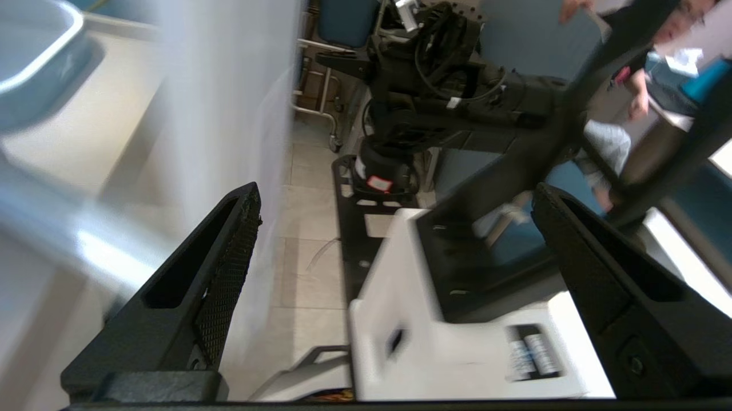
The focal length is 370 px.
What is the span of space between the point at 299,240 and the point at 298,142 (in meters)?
0.66

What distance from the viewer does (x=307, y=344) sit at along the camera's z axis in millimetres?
1346

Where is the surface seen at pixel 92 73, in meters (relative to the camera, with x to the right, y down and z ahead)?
(-0.495, -0.246, 0.664)

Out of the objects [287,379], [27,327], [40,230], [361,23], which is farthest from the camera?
[361,23]

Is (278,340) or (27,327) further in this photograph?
(278,340)

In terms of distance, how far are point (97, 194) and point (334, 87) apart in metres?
1.54

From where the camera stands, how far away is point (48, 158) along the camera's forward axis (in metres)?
0.52

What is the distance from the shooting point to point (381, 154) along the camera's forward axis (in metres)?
0.60

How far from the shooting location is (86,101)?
617mm

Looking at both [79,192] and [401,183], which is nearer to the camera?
[79,192]

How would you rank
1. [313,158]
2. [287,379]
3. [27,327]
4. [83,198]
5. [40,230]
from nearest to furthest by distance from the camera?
[27,327]
[40,230]
[83,198]
[287,379]
[313,158]

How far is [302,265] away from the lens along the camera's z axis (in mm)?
1556

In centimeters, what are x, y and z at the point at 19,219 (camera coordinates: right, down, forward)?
(-42.0, 1.2, 44.6)

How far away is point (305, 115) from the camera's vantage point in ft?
7.04

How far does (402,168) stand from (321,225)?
115.9cm

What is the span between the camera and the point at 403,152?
23.24 inches

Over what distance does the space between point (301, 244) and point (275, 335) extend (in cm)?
42.5

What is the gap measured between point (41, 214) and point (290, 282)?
3.514 ft

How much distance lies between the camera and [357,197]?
2.155 ft

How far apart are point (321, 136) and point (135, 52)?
1426 mm

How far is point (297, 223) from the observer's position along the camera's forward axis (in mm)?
1688

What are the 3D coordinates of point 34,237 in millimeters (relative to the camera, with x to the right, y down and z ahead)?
(-395, 33, 437)

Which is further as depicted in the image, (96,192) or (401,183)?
(401,183)
